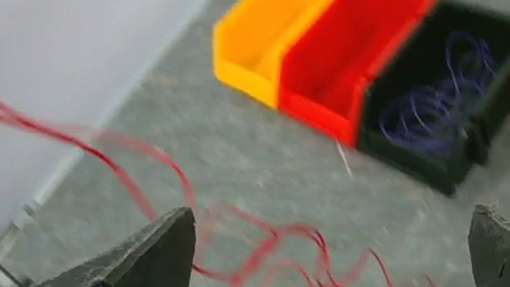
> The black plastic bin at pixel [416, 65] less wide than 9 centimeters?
No.
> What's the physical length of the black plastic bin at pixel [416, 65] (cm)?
Approximately 18.0 centimeters.
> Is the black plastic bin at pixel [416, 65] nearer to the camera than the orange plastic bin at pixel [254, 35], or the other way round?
The black plastic bin.
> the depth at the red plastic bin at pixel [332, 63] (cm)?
Approximately 65.9 centimeters.
